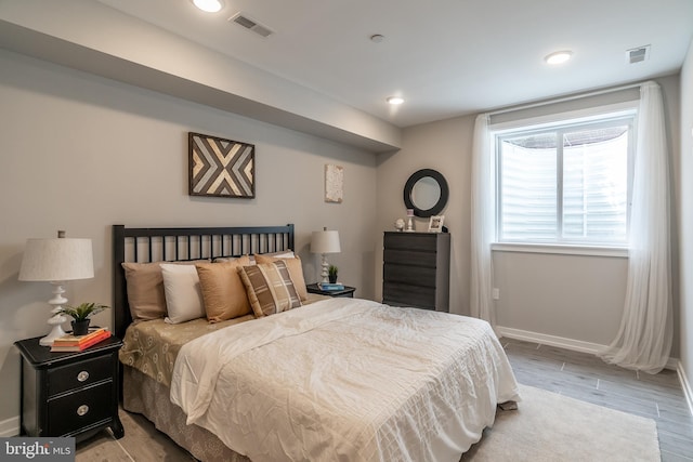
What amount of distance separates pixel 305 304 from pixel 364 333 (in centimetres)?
83

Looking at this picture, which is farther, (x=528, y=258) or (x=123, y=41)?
(x=528, y=258)

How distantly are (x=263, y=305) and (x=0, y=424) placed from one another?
1.59 m

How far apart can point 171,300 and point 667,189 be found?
402 cm

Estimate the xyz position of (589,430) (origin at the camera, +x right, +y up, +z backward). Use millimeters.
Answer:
(1481, -1214, -2100)

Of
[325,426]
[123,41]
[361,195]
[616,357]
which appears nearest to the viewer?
[325,426]

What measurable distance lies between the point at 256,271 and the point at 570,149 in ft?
11.1

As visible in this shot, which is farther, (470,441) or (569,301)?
(569,301)

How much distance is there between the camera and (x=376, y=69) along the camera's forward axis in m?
2.86

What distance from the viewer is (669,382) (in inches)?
108

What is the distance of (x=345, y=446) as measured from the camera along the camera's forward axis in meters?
1.14

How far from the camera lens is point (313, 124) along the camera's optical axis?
3.45 meters

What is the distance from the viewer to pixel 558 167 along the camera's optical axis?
367 cm

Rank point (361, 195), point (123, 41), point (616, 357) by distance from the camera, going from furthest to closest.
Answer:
point (361, 195)
point (616, 357)
point (123, 41)

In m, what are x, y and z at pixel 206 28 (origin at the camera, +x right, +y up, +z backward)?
(-0.91, 1.31, -2.23)

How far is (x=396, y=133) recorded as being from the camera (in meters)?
4.49

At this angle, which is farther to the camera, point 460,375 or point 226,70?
point 226,70

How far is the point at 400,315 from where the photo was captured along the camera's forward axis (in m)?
2.46

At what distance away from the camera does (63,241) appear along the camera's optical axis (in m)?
1.87

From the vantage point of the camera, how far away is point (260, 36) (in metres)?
2.34

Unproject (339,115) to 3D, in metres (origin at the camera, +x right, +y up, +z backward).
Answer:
(-0.07, 1.20, -3.57)

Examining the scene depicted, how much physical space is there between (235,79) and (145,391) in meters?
2.24

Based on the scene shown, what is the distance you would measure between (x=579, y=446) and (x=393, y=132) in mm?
3577
